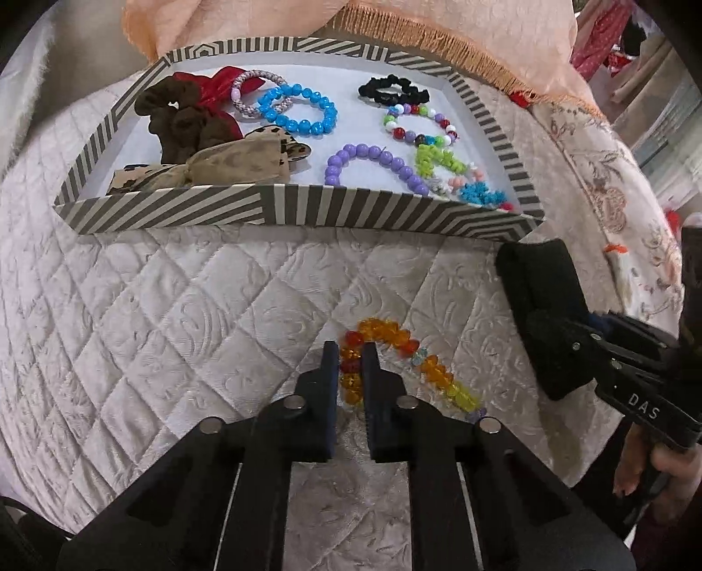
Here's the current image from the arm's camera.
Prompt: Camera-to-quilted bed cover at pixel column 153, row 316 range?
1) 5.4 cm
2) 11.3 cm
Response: 2

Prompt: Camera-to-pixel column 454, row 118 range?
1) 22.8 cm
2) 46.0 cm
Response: 1

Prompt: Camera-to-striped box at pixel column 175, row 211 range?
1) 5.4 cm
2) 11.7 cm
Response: 2

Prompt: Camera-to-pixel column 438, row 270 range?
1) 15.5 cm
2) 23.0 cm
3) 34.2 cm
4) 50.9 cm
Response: 1

